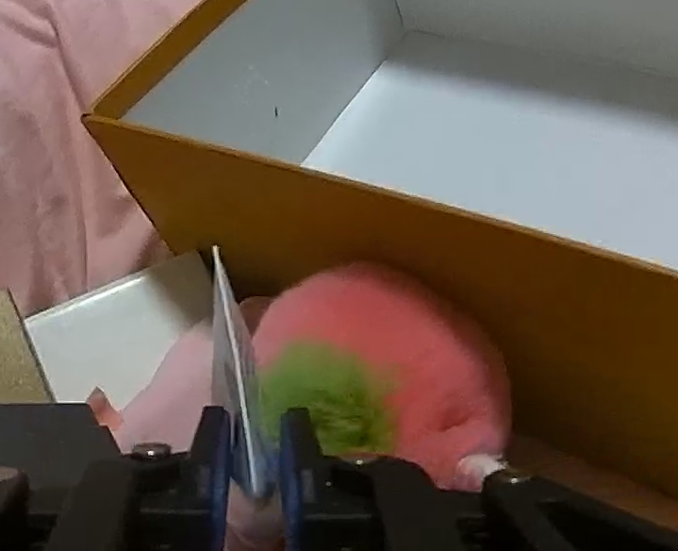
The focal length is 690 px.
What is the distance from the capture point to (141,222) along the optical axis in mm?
350

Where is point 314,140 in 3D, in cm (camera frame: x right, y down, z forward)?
(-1.3, -7.6, 39.2)

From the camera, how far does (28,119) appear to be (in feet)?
1.07

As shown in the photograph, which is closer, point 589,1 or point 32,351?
point 32,351

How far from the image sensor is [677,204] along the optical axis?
0.963ft

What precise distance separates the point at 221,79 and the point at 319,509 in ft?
0.87

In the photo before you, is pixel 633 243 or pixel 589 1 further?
pixel 589 1

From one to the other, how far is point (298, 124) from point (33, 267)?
159 mm

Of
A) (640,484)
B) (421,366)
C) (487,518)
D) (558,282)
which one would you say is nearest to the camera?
(487,518)

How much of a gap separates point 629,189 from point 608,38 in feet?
0.31

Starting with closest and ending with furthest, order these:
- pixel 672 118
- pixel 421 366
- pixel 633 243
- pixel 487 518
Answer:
pixel 487 518
pixel 421 366
pixel 633 243
pixel 672 118

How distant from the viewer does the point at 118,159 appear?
0.28 metres

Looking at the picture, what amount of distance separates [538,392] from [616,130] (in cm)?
17.2

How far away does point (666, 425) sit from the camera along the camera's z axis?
189 mm

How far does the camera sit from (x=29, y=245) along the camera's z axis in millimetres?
326

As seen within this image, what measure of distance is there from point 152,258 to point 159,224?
43 mm

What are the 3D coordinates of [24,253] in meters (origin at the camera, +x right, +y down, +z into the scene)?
(-0.154, -0.010, 0.324)

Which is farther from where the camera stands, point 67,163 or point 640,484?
point 67,163

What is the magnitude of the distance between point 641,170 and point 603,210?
0.104 feet

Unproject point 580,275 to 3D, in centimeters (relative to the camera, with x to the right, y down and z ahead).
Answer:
(5.9, 0.0, 16.6)

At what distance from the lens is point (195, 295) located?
295mm

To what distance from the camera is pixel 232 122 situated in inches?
13.23

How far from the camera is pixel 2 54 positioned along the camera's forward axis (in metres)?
0.33
